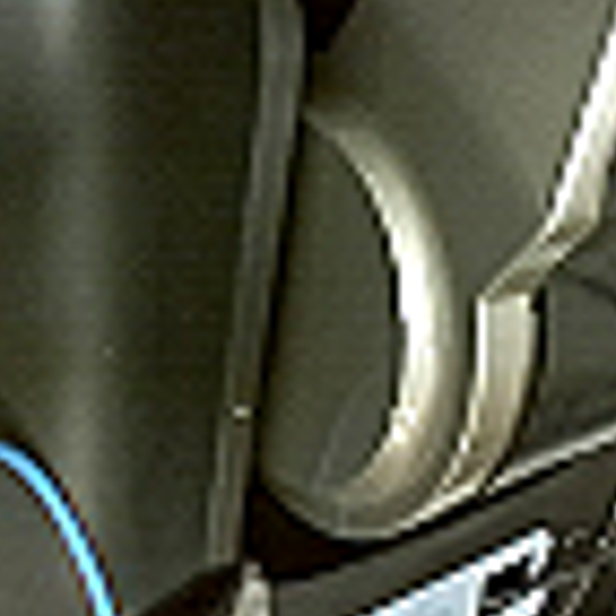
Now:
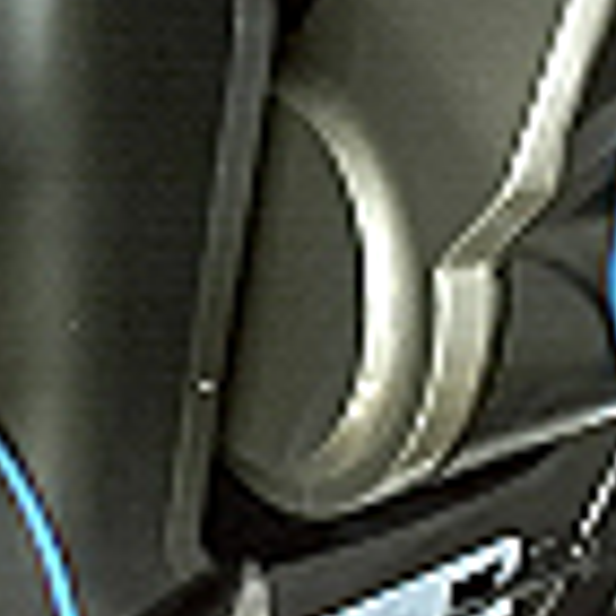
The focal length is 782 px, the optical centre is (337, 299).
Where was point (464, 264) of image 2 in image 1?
[506, 293]
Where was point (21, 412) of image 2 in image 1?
[58, 438]
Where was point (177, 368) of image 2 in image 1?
[212, 394]
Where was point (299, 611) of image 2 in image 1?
[336, 613]
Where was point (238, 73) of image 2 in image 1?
[266, 104]
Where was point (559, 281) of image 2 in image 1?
[597, 300]
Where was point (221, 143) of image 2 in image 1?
[251, 171]
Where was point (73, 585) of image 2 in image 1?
[116, 603]
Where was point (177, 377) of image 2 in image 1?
[212, 403]
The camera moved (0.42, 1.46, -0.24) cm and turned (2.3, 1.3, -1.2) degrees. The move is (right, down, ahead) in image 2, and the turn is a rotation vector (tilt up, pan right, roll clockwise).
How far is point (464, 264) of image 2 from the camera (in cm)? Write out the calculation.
In image 1: (506, 293)
Lens distortion: small
Without the rotation = (506, 293) rotated by (-2.3, -1.3, 1.2) degrees = (487, 328)
Parallax in y = 328 - 264 = 64 px
Pixels from centre = 328 - 299 = 29 px
Depth = (focal length × move down - pixels from centre × move ahead) / parallax = (782 × 1.46 - 29 × (-0.24)) / 64 = (1141.72 - (-6.96)) / 64 = 1148.68 / 64 = 17.9 cm
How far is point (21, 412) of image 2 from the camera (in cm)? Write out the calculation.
In image 1: (58, 438)
Lens distortion: small
Without the rotation = (58, 438) rotated by (-2.3, -1.3, 1.2) degrees = (32, 466)
Parallax in y = 466 - 412 = 54 px
Pixels from centre = 466 - 299 = 167 px
Depth = (focal length × move down - pixels from centre × move ahead) / parallax = (782 × 1.46 - 167 × (-0.24)) / 54 = (1141.72 - (-40.08)) / 54 = 1181.8 / 54 = 21.9 cm
